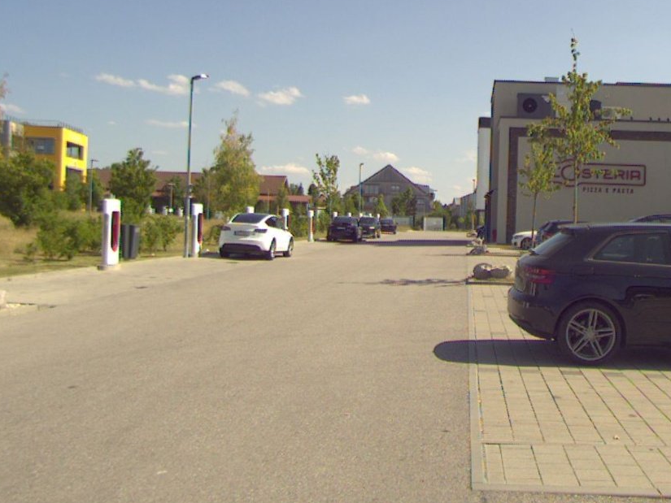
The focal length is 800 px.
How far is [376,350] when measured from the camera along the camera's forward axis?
8443 millimetres

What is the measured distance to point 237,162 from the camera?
68798 millimetres

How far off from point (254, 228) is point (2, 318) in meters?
17.3

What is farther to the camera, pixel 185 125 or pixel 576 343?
pixel 185 125

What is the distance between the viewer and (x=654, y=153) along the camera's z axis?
1672 inches

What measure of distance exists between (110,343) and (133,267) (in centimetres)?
1271

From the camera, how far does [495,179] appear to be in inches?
1728

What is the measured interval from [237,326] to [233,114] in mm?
64331

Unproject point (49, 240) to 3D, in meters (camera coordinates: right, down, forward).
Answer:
(-9.25, -0.37, 27.83)

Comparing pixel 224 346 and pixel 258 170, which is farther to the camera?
pixel 258 170

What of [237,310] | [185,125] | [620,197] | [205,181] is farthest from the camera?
[205,181]

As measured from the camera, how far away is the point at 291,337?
952 cm

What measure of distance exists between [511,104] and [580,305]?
41.1m

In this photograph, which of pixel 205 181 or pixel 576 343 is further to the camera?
pixel 205 181

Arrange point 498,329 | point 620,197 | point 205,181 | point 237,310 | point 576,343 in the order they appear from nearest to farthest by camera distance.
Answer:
point 576,343
point 498,329
point 237,310
point 620,197
point 205,181

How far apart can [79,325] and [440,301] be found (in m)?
5.38

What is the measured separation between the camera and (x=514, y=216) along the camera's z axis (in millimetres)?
43821

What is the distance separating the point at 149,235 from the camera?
3222 cm

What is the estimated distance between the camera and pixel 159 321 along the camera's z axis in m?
11.4

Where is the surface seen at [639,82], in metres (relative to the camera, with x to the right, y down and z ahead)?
(18.19, -9.72, 45.71)

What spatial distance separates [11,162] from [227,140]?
30260mm

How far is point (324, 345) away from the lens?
29.2 ft

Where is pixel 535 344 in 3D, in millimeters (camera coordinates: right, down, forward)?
(2262, 1016, 8875)
